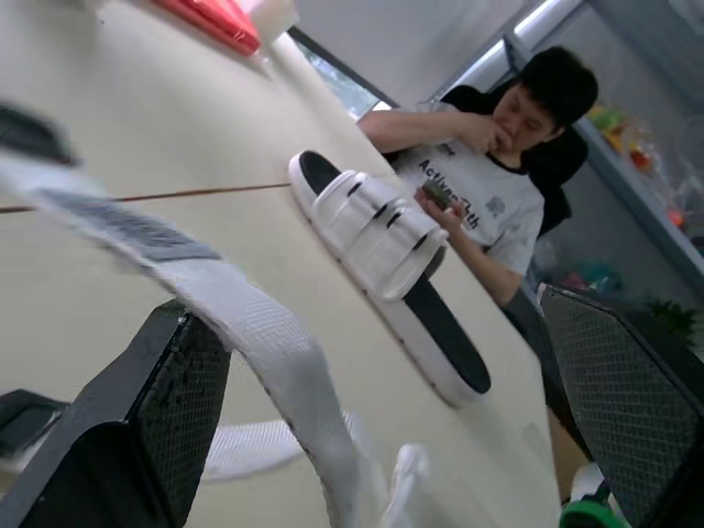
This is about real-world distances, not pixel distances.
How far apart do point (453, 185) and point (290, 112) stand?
624 millimetres

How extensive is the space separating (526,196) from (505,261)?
0.580 feet

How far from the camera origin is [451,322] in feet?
1.30

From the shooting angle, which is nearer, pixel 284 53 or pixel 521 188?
pixel 284 53

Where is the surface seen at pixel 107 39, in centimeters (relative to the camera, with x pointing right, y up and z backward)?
(-17.3, 15.8, -29.9)

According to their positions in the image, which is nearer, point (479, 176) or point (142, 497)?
point (142, 497)

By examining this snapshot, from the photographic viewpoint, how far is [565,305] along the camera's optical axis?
0.09 metres

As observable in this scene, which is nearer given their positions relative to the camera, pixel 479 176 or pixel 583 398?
pixel 583 398

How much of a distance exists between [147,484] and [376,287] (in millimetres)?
295

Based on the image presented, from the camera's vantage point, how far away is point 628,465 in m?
0.07

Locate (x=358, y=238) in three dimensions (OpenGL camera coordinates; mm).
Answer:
(3, 21, -350)

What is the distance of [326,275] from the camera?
33.9 cm

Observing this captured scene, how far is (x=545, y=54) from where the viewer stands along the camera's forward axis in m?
0.95

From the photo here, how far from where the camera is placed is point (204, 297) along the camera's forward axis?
0.07m

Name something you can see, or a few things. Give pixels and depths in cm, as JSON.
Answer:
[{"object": "person", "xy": [484, 187], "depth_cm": 106.9}]

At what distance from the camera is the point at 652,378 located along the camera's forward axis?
0.212 ft

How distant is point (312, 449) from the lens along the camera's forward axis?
7.9cm

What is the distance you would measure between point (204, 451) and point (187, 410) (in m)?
0.01
